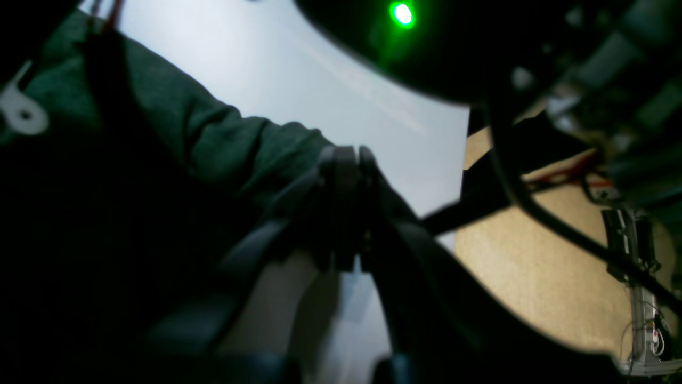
what's the real distance the point at [97, 123] to the point at [167, 65]
47 mm
Distance of the point at [72, 114] from camera < 300 mm?
Yes
how far away is the point at [97, 123] from the camera in this shot
147 mm
camera to the point at [130, 48] distance pls
158 mm
how far between the point at [165, 61] and the point at [130, 48]
19 mm
